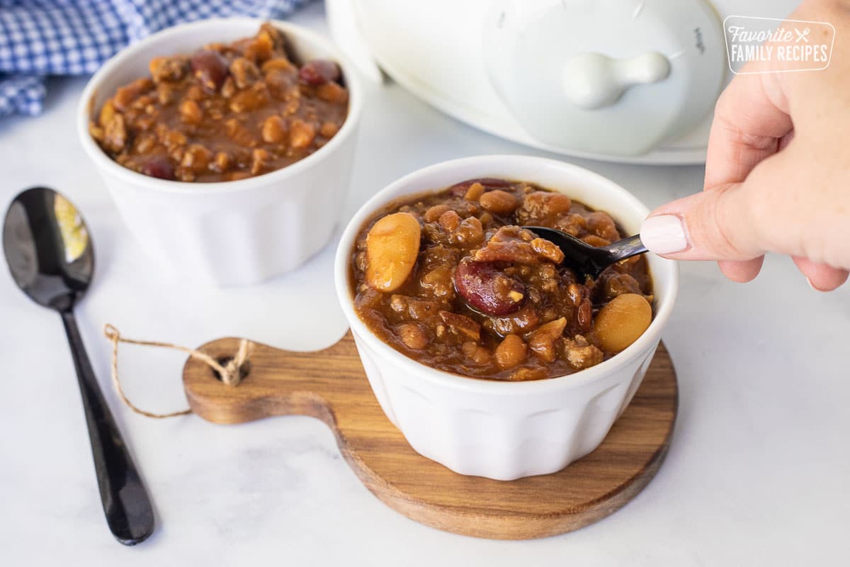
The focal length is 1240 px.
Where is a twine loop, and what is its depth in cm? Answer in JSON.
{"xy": [222, 369], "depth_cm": 41.3}
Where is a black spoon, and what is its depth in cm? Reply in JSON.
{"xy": [589, 252], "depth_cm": 38.5}
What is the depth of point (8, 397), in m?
0.431
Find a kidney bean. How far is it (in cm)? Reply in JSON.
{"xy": [488, 287], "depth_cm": 36.4}
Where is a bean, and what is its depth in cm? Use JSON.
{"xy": [392, 251], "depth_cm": 37.7}
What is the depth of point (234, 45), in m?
0.498
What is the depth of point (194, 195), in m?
0.427
